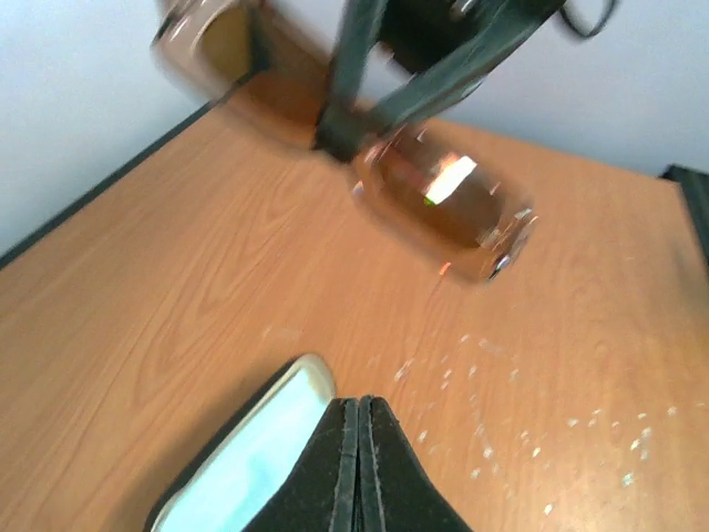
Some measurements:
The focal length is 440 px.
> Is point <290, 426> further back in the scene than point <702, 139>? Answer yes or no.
no
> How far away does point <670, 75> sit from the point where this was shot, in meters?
0.619
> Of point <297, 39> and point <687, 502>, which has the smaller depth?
point <297, 39>
